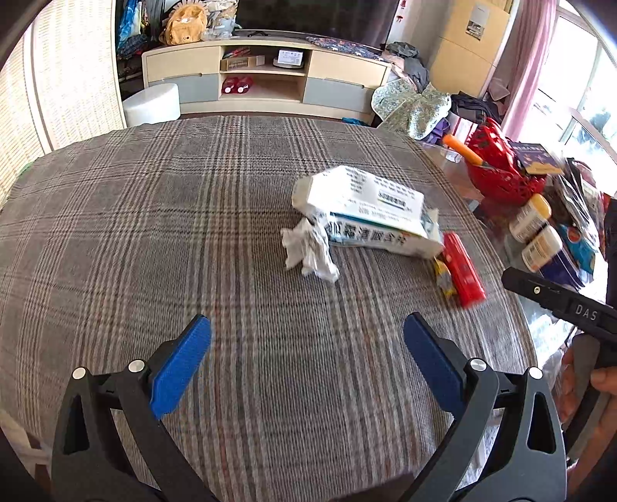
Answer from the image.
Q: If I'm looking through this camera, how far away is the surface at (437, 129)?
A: 1230 mm.
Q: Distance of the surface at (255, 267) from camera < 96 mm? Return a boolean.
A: False
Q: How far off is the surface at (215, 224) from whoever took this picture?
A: 230 mm.
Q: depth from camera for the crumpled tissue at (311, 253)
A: 194 mm.
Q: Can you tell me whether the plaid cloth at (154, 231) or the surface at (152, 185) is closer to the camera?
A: The plaid cloth at (154, 231).
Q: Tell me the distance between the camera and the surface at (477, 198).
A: 389 mm.
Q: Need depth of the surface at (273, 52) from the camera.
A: 1077 mm.
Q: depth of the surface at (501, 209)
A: 372 mm.
